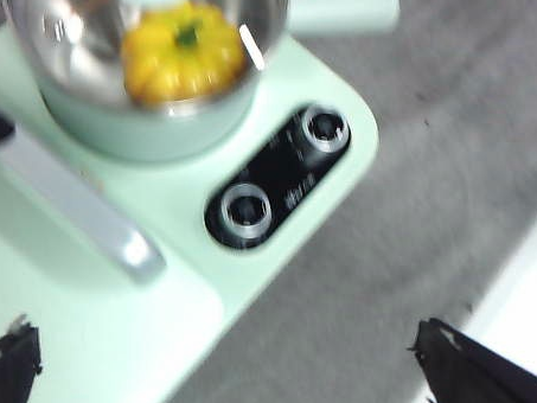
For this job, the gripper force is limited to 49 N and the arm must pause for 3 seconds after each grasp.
> What's the left-right, up-down, front-back correction to get the jaws on the point at (138, 119)? Round it. Spell it out.
left five centimetres, up two centimetres, forward eighteen centimetres
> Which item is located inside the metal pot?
A yellow pumpkin-like vegetable
> How far from the tips of my gripper is the yellow-orange pumpkin at (183, 49)? Round it. Spell it out.
twenty-four centimetres
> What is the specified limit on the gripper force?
49 N
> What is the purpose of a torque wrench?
A torque wrench is used to tighten a fastener to a specified torque.
> Is the chrome handle at (74, 203) to the gripper's left or to its right?
left
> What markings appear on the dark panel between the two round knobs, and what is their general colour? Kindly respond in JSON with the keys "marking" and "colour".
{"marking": "small printed markings", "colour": "white"}
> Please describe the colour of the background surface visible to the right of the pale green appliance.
The background surface is a mottled grey.
